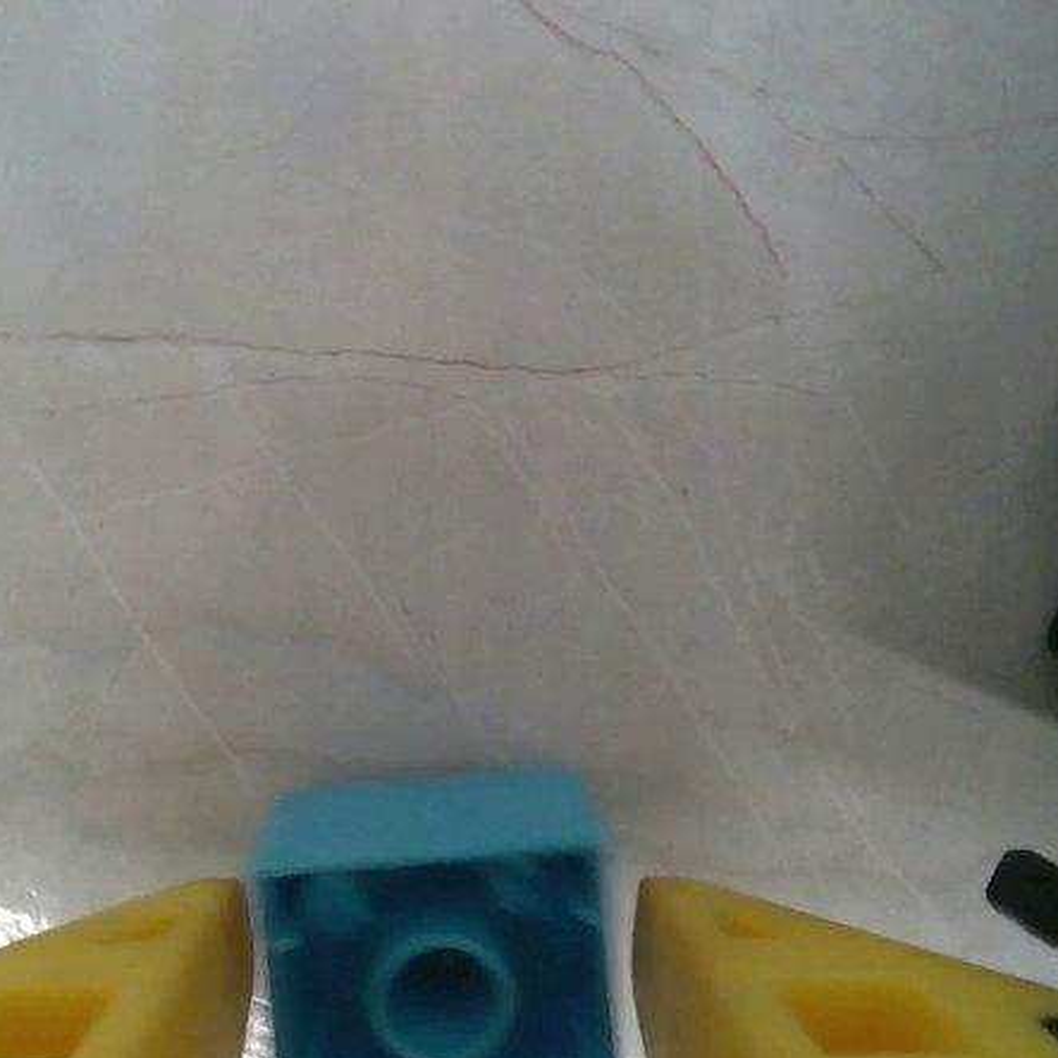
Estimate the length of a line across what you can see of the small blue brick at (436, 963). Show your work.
Physical size: about 3.2 cm
Opposite edges: (270, 971), (604, 955)
Size in pixels = sqrt((604 - 270)^2 + (971 - 955)^2) = 334 px
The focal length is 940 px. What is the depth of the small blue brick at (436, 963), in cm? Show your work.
Distance = focal length * physical size / size in pixels = 940 * 3.2 / 334 = 9.0 cm
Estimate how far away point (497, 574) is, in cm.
10.3
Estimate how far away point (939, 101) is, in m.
0.10
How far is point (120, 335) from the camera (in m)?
0.10
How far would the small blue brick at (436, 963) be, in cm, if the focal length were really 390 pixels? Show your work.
Distance = focal length * physical size / size in pixels = 390 * 3.2 / 334 = 3.7 cm
